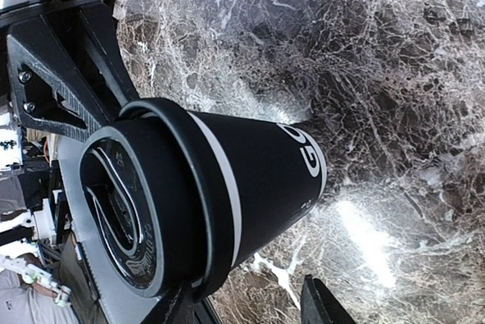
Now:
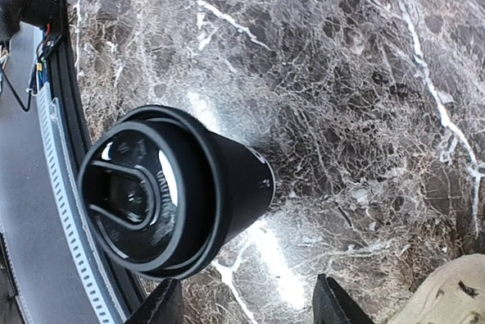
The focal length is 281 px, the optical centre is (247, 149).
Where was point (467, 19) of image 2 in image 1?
out of view
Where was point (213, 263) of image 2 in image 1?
[268, 265]
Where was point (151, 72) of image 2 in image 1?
[181, 63]
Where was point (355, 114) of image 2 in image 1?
[411, 68]
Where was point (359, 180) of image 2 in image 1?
[427, 156]
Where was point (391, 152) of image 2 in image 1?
[465, 114]
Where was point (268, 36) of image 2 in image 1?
out of view
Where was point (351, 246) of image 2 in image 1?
[424, 242]
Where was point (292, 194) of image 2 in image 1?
[346, 181]
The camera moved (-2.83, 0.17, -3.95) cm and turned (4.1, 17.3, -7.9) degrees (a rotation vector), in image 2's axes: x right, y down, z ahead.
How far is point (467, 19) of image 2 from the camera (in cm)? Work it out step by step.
Same point in image 1: out of view, so can't triangulate
Depth by eye ≈ 15.6 cm
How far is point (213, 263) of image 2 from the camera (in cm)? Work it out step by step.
Same point in image 1: (268, 265)
Lens distortion: too large to triangulate
Depth by eye ≈ 23.6 cm
